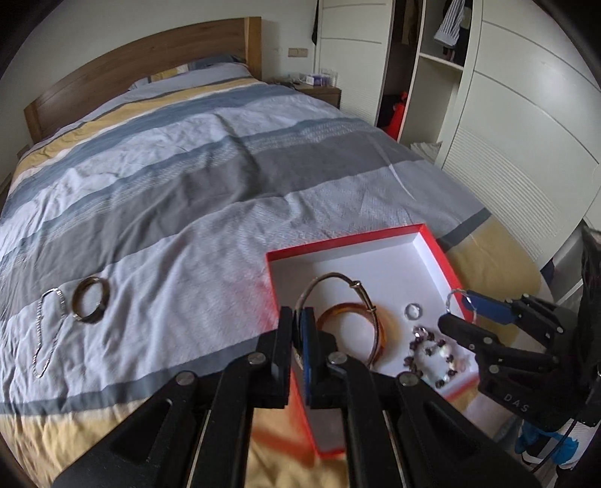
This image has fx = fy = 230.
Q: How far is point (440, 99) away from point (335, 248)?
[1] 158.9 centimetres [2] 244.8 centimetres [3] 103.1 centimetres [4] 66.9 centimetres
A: 1
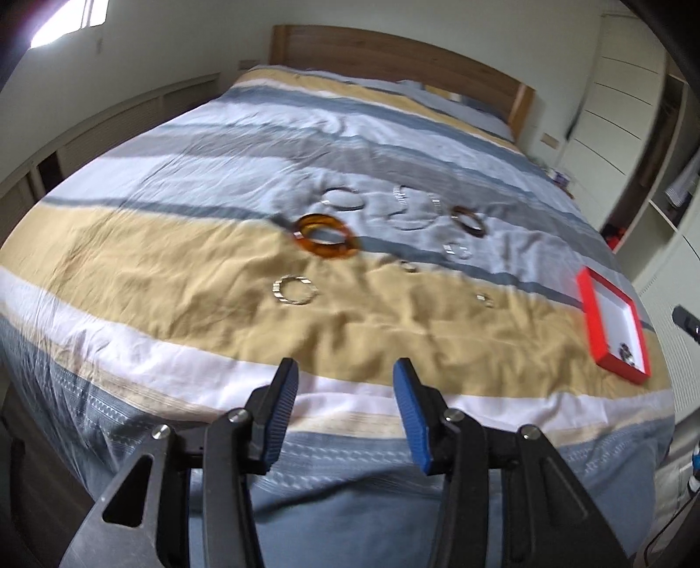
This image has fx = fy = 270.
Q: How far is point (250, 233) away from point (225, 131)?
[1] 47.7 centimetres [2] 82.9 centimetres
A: 1
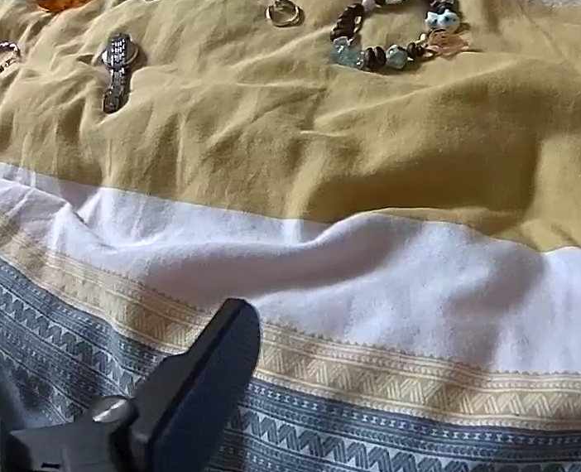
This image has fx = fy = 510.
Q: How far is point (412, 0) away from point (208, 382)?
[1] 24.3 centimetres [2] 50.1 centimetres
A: 1
